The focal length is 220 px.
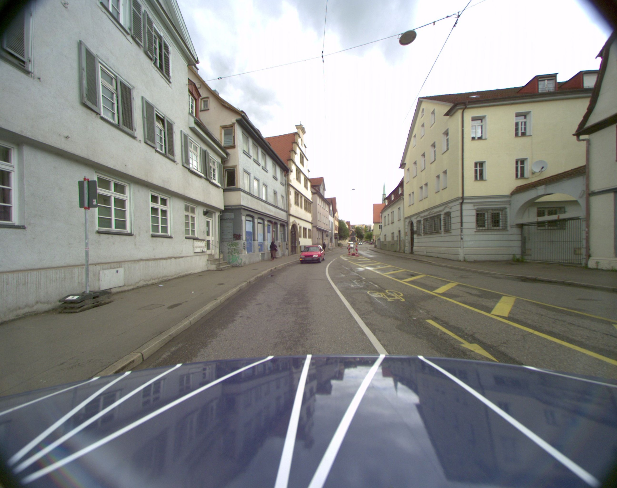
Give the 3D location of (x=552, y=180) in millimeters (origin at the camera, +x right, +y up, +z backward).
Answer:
(13730, 3744, -12237)

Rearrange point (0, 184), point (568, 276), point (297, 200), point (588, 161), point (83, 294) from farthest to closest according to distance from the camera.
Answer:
point (297, 200) > point (588, 161) > point (568, 276) > point (83, 294) > point (0, 184)

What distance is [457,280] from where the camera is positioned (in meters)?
9.53

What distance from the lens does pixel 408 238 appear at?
26.3 m

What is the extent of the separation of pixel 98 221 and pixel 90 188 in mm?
1605

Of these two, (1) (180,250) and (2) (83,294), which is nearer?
(2) (83,294)

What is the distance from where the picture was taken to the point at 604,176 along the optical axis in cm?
973

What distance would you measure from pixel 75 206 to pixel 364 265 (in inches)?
566

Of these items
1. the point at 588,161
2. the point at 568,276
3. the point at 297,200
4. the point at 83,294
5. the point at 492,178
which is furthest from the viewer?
the point at 297,200

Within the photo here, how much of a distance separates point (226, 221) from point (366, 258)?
14.3 m

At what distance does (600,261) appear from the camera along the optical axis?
985 centimetres

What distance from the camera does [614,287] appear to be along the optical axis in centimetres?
731

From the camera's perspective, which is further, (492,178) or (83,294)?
(492,178)

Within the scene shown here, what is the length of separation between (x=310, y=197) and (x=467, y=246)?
22.0 meters

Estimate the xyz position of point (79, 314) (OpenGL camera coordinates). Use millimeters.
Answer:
(-4957, -1468, -4671)

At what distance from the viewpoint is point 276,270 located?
13.7 m

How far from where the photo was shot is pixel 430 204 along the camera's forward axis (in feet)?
65.2

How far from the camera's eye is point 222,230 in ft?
46.7

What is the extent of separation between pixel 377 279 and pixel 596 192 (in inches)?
433

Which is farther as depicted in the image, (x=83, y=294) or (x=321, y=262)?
(x=321, y=262)

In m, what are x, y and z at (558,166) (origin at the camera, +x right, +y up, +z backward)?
(16.35, 5.21, -14.24)

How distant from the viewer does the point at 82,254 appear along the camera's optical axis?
516 cm

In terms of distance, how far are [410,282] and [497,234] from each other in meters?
11.0
